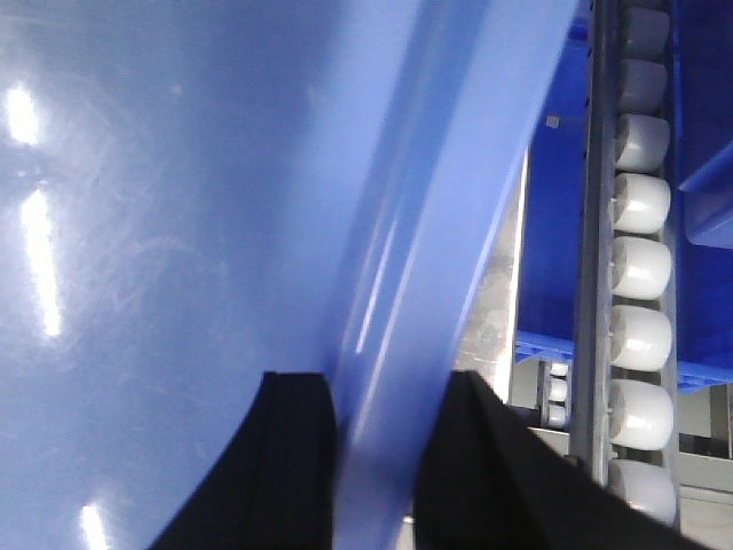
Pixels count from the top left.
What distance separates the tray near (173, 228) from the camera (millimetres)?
Approx. 146 mm.
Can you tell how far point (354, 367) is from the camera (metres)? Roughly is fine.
Approx. 0.13 m.
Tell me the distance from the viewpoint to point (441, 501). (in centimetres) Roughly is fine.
Approx. 8 cm.
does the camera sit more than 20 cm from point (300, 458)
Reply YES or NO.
NO.
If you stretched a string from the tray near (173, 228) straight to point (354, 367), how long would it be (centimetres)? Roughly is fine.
Approx. 6 cm.
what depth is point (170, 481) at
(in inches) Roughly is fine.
Approx. 7 in.
